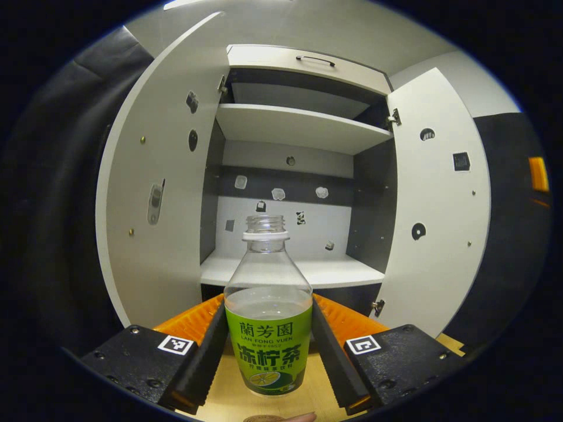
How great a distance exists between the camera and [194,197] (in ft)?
1.011

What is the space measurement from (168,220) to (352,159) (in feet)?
2.140

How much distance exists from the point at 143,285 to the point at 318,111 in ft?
2.539

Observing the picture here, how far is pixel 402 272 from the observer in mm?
341

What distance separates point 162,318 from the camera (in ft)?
0.544

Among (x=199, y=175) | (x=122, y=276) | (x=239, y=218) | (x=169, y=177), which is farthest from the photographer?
(x=239, y=218)

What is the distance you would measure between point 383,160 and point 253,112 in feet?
1.279

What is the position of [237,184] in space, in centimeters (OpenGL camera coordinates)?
(-14.6, 10.0, -61.0)

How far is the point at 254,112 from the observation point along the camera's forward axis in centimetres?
39.7

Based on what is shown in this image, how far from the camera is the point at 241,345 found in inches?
3.87

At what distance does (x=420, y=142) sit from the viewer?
0.312 meters

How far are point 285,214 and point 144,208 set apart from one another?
50.2 cm

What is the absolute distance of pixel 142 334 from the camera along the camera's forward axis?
2.09 inches

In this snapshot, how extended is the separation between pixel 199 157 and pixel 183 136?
0.284 ft

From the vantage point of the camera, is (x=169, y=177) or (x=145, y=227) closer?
(x=145, y=227)

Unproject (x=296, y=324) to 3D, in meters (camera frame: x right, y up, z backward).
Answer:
(0.011, -0.083, -0.101)

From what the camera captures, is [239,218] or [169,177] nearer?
[169,177]

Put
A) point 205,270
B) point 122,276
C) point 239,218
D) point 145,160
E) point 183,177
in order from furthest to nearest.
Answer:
point 239,218 → point 205,270 → point 183,177 → point 145,160 → point 122,276

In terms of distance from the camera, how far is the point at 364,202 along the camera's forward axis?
0.573 metres

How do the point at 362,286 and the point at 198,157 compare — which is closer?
the point at 198,157

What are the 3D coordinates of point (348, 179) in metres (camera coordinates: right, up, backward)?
(0.246, 0.133, -0.652)

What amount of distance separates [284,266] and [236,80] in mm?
589

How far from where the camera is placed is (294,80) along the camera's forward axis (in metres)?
0.419
